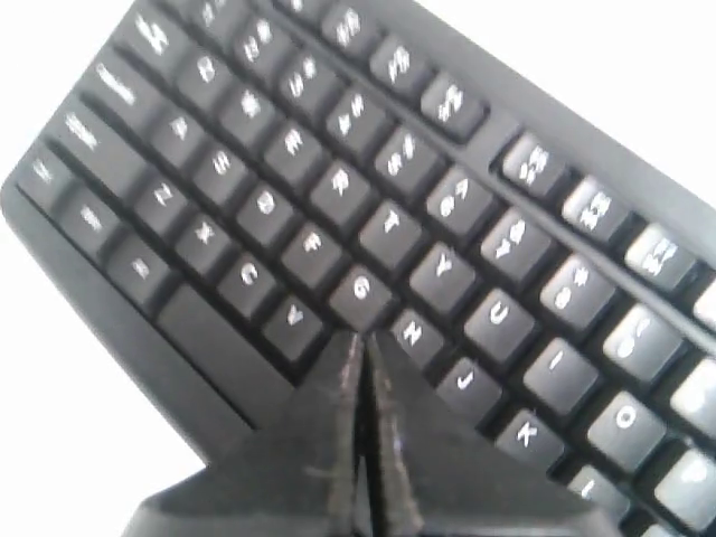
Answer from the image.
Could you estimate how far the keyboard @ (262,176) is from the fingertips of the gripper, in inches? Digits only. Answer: 3.1
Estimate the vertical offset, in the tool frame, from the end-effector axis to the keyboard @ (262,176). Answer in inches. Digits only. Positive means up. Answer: 1.4
